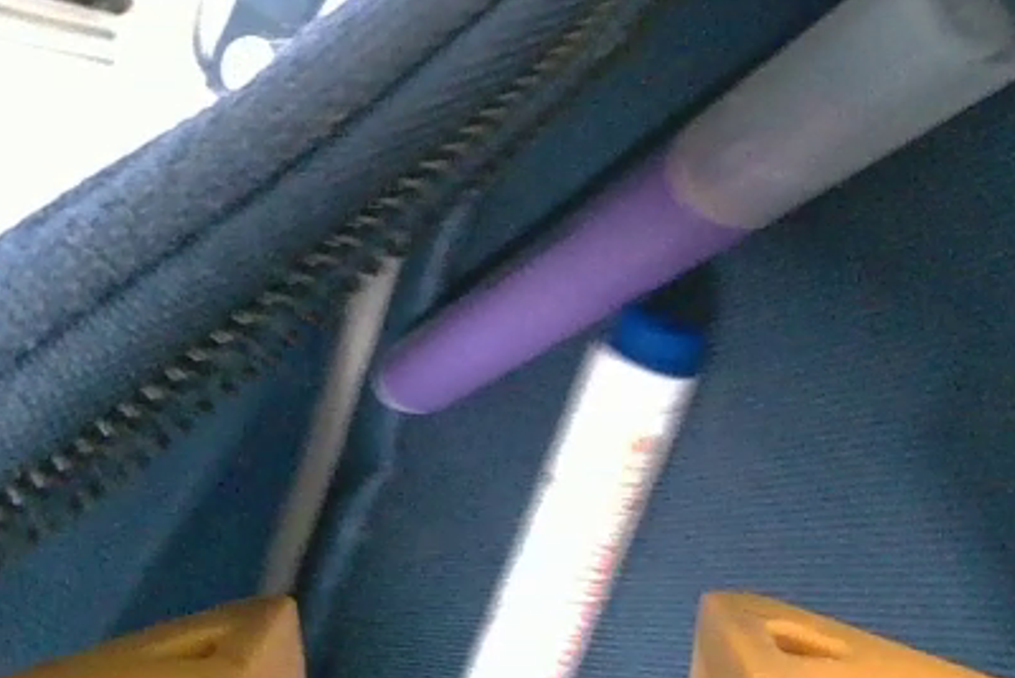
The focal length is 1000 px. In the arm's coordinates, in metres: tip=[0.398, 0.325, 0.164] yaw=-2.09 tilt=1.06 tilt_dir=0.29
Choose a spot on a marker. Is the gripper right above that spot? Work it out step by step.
Marker: pixel (633, 392)
Spot straight below the gripper: (501, 644)
Gap right in the picture ≈ -0.026 m (as if seen from straight overhead; perspective puts the point's pixel right of the landing spot)
Gap up in the picture ≈ 0.028 m
Picture right, in the arm's axes = (cos(yaw), sin(yaw)) = (cos(-2.09), sin(-2.09)) = (-0.496, -0.868)
Picture up, in the arm's axes = (-sin(yaw), cos(yaw)) = (0.868, -0.496)
Move = gap right × picture right + gap up × picture up = -0.026 × (-0.496, -0.868) + 0.028 × (0.868, -0.496) = (0.037, 0.009) m
Goal = tip + move = (0.398, 0.325) + (0.037, 0.009) = (0.435, 0.334) m
Length of the move = √(0.037² + 0.009²) = 0.038 m
Lined up (within 0.02 m)? 0.038 ≥ 0.02, so no
